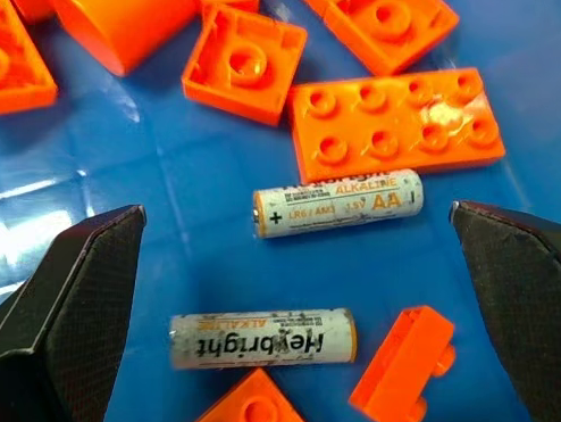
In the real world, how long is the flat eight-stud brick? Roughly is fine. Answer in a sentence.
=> Judging from the image, the flat eight-stud brick is about 0.06 m long.
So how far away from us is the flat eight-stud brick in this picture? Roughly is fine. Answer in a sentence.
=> The flat eight-stud brick appears at a camera distance of 0.13 m.
